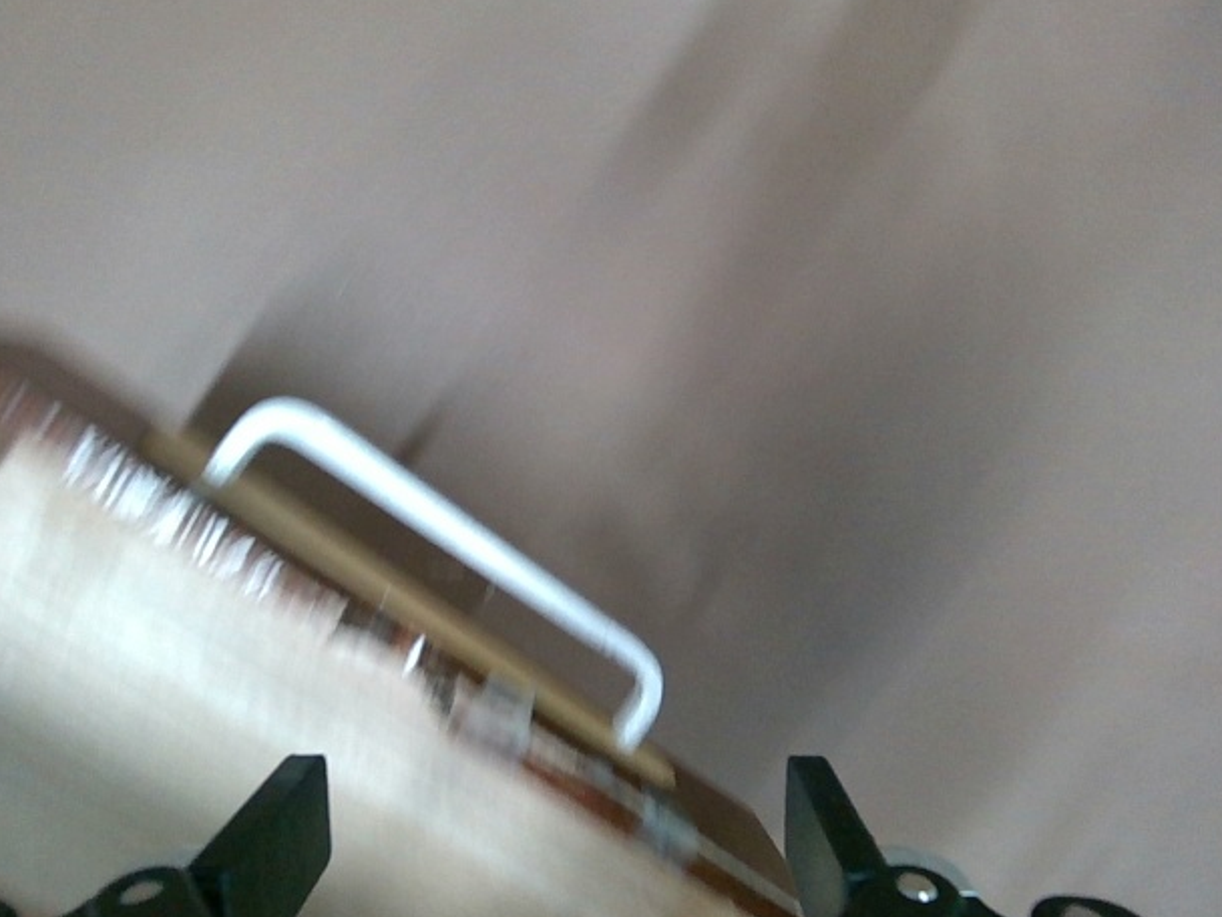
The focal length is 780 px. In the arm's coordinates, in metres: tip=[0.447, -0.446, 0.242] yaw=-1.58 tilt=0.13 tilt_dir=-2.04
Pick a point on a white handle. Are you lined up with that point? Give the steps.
White handle: pixel (294, 423)
Spot straight below the gripper: (531, 534)
Gap right in the picture ≈ -0.077 m
Gap up in the picture ≈ 0.069 m
Picture right, in the arm's axes = (cos(yaw), sin(yaw)) = (cos(-1.58), sin(-1.58)) = (-0.009, -1.000)
Picture up, in the arm's axes = (-sin(yaw), cos(yaw)) = (1.000, -0.009)
Move = gap right · picture right + gap up · picture up = -0.077 · (-0.009, -1.000) + 0.069 · (1.000, -0.009) = (0.070, 0.076) m
Goal = tip + move = (0.447, -0.446) + (0.070, 0.076) = (0.517, -0.370) m
Length of the move = √(0.070² + 0.076²) = 0.103 m
Lined up (within 0.02 m)? 0.103 ≥ 0.02, so no
